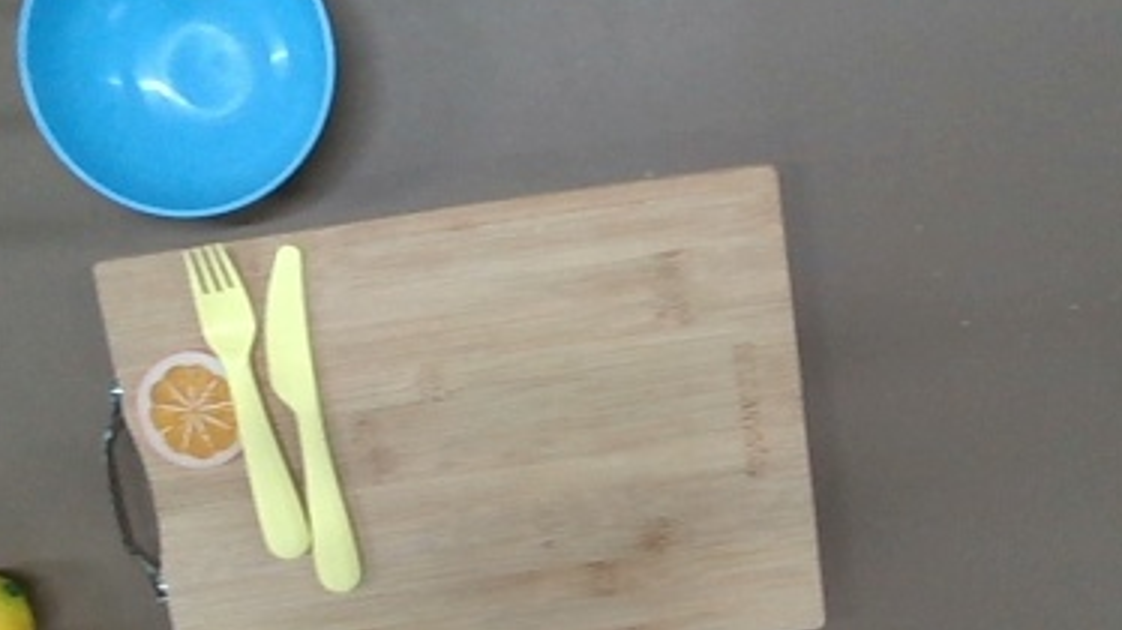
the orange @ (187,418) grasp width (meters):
0.05
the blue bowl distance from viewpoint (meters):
0.54
